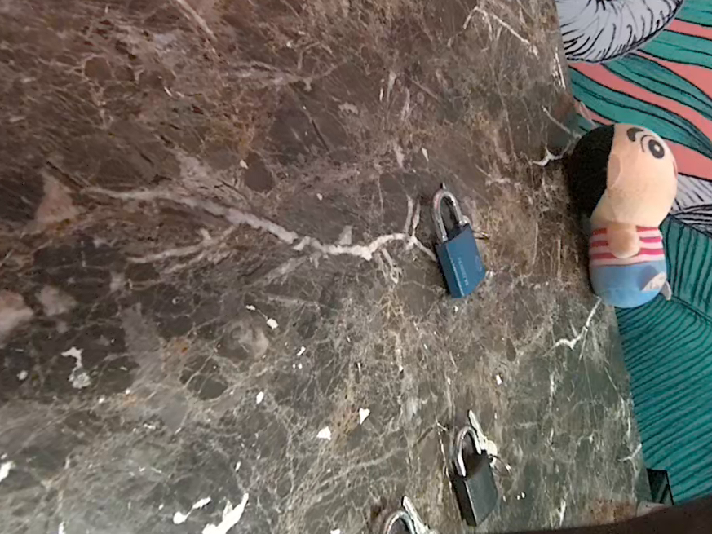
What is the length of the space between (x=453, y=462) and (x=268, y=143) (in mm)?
203

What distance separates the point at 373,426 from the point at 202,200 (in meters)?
0.135

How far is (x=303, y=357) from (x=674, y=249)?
22.72 inches

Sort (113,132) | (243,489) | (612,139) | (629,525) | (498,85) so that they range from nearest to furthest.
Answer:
1. (629,525)
2. (113,132)
3. (243,489)
4. (498,85)
5. (612,139)

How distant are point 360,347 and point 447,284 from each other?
0.090 metres

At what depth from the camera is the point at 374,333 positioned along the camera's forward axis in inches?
11.37

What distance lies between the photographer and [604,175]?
526 millimetres

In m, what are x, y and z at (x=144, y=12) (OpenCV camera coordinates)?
(-0.080, -0.091, 0.211)

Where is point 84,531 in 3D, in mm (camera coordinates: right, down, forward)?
(-81, 74, 172)

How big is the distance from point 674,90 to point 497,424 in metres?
0.480

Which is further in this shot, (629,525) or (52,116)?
(52,116)

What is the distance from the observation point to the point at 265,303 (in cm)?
23.6

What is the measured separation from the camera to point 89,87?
0.191 metres

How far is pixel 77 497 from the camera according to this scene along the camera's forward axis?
0.171 metres

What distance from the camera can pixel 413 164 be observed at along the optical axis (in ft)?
1.118

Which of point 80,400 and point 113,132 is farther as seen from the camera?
point 113,132

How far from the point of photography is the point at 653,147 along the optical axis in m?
0.512

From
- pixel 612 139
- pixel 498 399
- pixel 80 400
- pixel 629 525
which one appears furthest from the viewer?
pixel 612 139

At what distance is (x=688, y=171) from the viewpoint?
0.630m

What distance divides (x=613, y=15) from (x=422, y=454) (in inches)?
23.53

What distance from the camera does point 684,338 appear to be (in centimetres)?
65.5

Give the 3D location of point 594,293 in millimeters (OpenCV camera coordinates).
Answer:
(255, 26, 575)

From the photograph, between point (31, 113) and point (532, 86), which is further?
point (532, 86)
